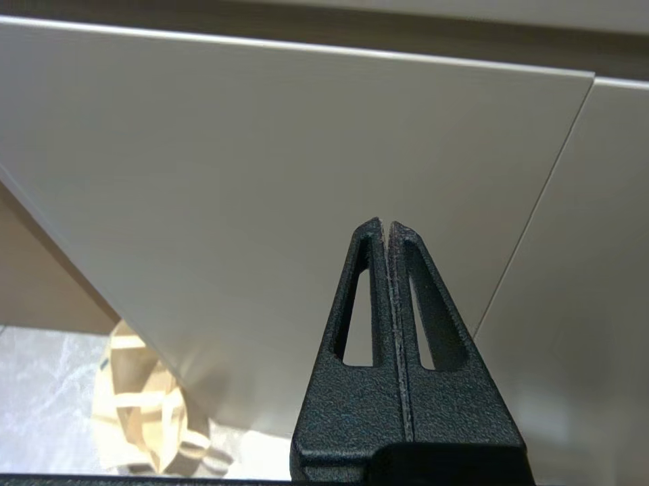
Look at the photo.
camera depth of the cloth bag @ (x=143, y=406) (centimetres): 87
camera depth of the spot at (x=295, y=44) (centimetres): 28
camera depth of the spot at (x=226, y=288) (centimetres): 58
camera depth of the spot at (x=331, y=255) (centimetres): 45
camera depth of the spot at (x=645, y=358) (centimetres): 46
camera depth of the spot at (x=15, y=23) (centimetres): 32
